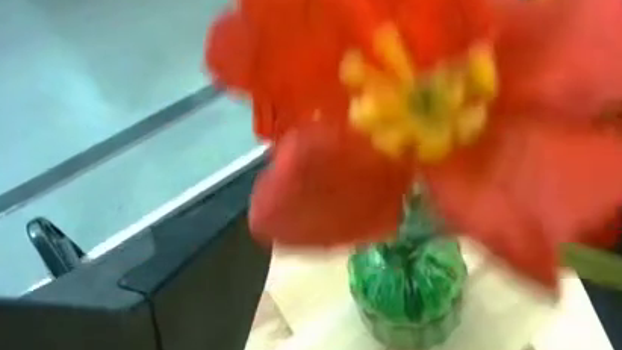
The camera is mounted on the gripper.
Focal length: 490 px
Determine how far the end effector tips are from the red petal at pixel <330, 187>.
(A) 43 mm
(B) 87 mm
A
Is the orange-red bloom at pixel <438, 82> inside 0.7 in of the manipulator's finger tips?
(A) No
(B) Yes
A
